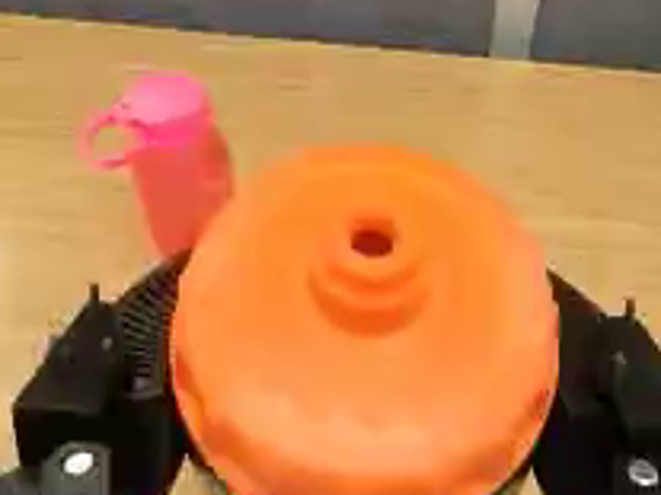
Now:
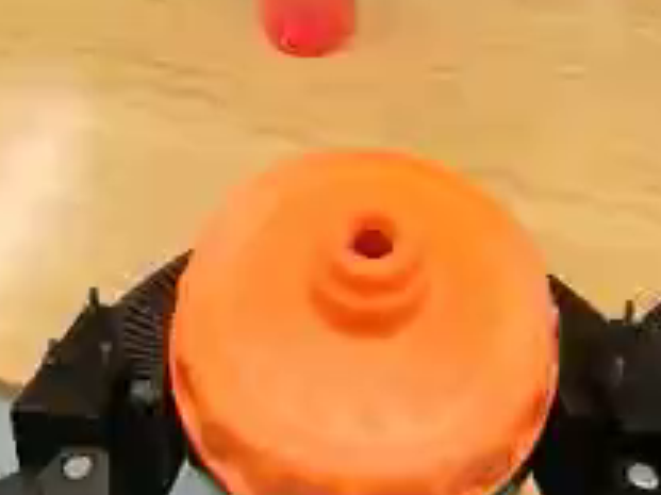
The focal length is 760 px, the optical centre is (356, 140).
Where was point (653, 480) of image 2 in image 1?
on the gripper
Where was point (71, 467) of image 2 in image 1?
on the gripper
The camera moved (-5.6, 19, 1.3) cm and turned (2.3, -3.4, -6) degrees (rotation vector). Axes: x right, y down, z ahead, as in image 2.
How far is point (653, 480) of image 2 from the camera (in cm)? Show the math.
Same point in image 1: it moves with the camera, so can't triangulate
Depth by eye ≈ 12.1 cm
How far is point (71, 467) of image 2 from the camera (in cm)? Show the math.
Same point in image 1: it moves with the camera, so can't triangulate
Depth by eye ≈ 11.9 cm
